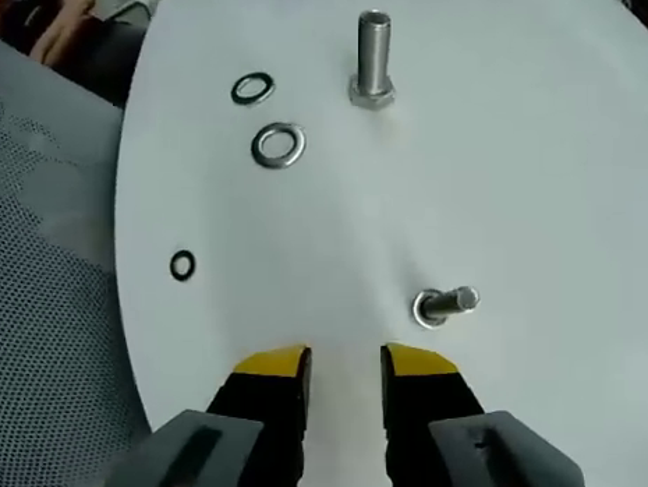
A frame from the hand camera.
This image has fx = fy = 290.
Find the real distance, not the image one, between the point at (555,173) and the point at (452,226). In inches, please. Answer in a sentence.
The estimated distance from the point at (452,226) to the point at (555,173) is 4 in.

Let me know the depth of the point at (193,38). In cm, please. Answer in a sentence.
The estimated depth of the point at (193,38) from the camera is 24 cm.

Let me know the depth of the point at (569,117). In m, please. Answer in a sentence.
From the viewpoint of this photo, the point at (569,117) is 0.18 m away.

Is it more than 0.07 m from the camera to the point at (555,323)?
Yes.

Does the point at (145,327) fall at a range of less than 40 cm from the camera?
Yes.

